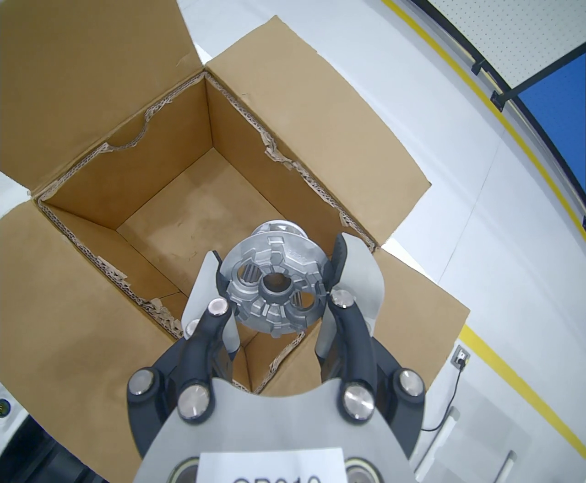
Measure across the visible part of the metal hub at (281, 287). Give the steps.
Real size ≈ 5.5 cm
Endpoints: (242, 240), (312, 324)
Size in the image = √((312 - 242)² + (324 - 240)²) = 109 px
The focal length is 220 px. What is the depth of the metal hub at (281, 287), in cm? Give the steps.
Depth = focal length · real size / size in the image = 220 · 5.5 / 109 = 11.1 cm
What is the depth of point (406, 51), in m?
1.395
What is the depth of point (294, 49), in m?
0.283
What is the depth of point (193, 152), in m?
0.369
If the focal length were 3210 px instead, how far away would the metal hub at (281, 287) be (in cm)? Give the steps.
Depth = focal length · real size / size in the image = 3210 · 5.5 / 109 = 162.0 cm
